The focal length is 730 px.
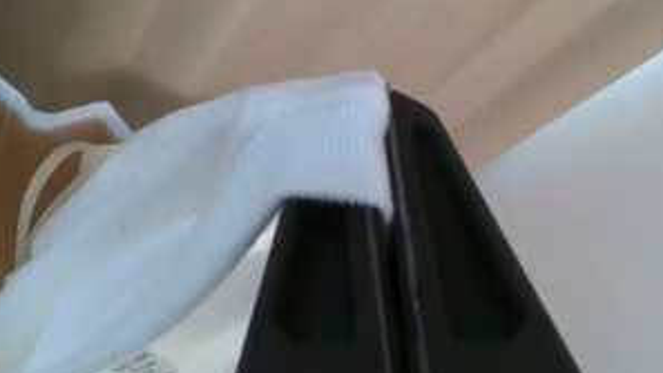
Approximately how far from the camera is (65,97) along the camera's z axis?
46.44 inches

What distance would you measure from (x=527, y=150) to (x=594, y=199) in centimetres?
19.2

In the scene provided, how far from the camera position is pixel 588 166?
1.176 m

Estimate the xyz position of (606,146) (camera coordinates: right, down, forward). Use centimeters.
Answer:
(43.4, -6.4, 115.1)

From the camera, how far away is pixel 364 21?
1.024m

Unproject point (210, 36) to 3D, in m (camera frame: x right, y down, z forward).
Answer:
(-0.172, -0.215, 1.028)

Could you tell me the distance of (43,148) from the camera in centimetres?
119.8

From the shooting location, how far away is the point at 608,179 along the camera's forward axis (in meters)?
1.133

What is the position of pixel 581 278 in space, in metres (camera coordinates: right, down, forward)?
(0.389, 0.141, 1.144)

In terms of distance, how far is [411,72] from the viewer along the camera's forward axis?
1131 mm

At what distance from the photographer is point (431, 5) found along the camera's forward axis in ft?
3.259

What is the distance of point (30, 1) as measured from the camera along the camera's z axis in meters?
1.004

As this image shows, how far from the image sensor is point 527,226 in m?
1.273
